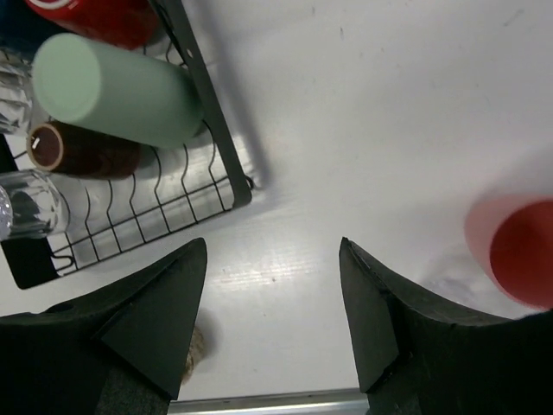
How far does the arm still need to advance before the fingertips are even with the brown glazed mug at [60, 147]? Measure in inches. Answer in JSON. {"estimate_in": 5.6}
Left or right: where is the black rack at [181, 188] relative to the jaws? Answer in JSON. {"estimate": "left"}
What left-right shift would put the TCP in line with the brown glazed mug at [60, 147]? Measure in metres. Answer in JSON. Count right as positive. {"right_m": -0.189}
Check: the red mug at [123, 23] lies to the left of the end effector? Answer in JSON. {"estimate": true}
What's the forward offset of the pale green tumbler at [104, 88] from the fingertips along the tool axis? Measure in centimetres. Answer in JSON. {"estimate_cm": 12.8}
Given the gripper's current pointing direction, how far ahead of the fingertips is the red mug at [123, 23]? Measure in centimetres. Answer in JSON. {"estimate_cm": 25.3}
